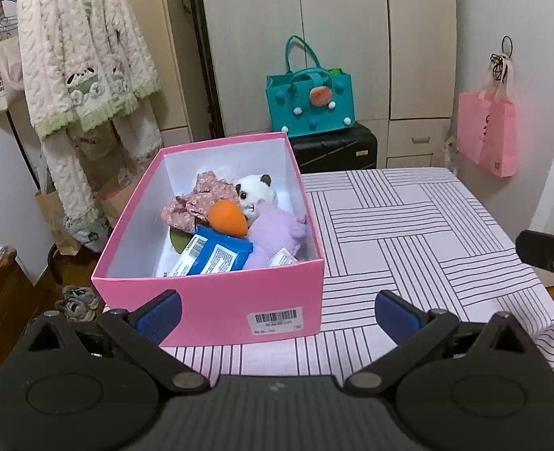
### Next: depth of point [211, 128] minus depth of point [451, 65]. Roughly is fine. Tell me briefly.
Roughly 37 centimetres.

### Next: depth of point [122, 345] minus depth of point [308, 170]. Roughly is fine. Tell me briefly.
Roughly -97 centimetres.

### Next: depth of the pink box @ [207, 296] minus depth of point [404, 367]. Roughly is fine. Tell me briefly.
Roughly 18 centimetres.

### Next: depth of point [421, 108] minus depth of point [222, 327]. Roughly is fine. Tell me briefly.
Roughly 89 centimetres.

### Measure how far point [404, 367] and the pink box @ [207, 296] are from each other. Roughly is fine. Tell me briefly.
Best guess: 20 centimetres.

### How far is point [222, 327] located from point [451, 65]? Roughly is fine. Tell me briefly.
Around 138 centimetres, point to point.

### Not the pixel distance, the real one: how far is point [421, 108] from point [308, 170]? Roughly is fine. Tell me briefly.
It comes to 63 centimetres.

